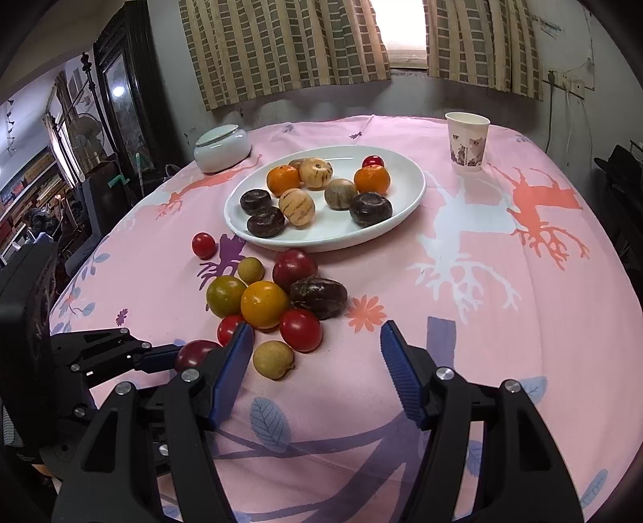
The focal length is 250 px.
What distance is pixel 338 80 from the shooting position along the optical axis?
2.508 feet

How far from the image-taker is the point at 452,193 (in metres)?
0.279

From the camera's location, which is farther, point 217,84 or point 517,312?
point 217,84

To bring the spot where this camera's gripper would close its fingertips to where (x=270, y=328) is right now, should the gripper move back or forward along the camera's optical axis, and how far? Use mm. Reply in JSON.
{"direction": "forward", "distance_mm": 56}

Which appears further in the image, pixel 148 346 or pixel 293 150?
pixel 293 150

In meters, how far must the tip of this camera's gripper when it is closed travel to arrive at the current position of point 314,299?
0.046

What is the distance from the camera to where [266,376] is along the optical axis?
0.514 feet

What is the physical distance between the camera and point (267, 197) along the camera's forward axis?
31.2cm

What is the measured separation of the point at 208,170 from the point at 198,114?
3.389ft

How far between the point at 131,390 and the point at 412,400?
100 mm

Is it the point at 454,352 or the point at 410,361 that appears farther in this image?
the point at 454,352

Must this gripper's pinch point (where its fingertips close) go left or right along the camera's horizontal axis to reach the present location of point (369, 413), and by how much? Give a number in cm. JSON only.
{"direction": "right", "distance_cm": 3.2}

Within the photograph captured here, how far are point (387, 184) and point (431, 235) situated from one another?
0.086 metres

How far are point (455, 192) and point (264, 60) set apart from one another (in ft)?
3.521

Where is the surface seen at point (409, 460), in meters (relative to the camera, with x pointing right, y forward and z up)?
(0.056, 0.107, -0.120)

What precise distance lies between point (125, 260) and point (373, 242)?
39.0 centimetres

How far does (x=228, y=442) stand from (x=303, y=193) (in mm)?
240

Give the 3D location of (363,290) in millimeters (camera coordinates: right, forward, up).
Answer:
(39, 207, -23)

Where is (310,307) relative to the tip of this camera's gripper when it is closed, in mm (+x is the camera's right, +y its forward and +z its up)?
(-7, 50, 4)

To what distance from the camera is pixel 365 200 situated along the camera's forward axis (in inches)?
9.83

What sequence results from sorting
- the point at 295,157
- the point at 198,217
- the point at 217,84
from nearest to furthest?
the point at 198,217, the point at 295,157, the point at 217,84

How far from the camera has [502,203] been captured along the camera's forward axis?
241 millimetres

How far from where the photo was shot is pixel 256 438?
0.438 ft

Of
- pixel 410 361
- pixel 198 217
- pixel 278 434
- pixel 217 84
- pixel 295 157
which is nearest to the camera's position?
pixel 410 361

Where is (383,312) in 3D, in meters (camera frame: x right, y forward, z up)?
(0.051, 0.188, -0.039)

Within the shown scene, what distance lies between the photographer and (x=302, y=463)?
0.389 feet

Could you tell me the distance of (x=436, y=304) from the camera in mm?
181
